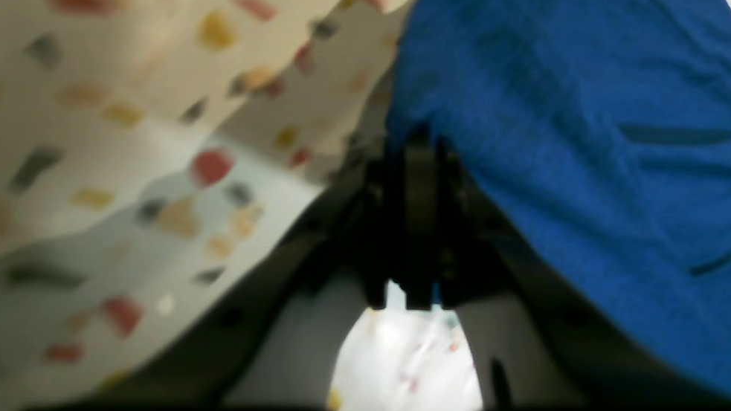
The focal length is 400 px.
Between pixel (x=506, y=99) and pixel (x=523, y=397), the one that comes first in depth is pixel (x=523, y=397).
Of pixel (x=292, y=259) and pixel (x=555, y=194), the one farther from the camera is pixel (x=555, y=194).
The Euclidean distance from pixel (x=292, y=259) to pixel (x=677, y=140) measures 29.0 cm.
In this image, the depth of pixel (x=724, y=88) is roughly 26.0 cm.
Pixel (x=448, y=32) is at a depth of 18.0 cm.
